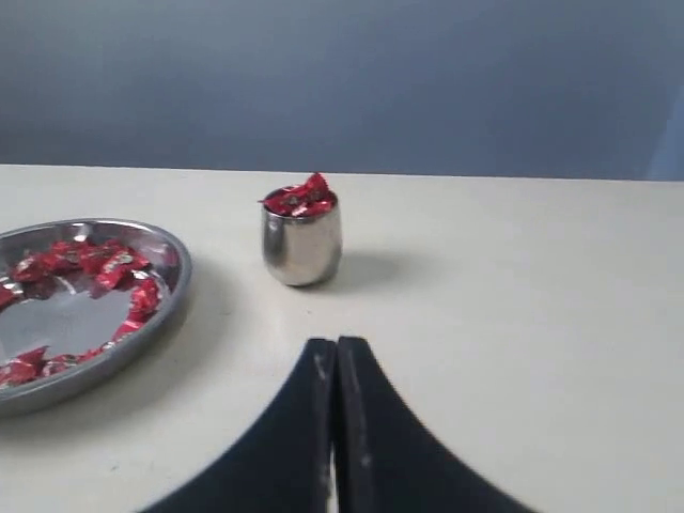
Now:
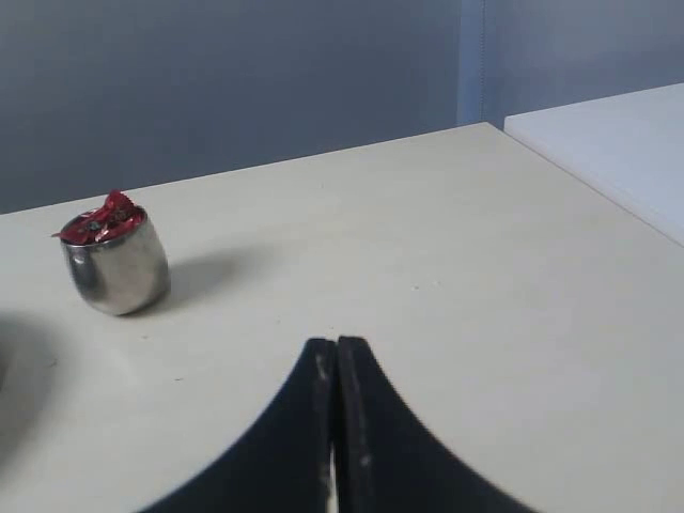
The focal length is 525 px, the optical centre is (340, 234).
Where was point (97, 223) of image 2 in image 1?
[296, 199]
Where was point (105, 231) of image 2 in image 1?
[303, 208]
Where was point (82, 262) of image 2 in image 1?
[275, 229]
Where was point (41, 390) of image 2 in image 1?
[215, 333]
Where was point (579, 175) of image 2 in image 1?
out of view
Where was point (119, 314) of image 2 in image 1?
[290, 284]
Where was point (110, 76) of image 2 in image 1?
[316, 64]
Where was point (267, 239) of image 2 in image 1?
[435, 251]
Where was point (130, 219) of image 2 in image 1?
[323, 202]
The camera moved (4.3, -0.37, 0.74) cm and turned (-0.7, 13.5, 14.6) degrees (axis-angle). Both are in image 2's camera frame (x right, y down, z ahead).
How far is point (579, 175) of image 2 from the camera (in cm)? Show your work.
In image 1: out of view, so can't triangulate
Depth: about 56.7 cm
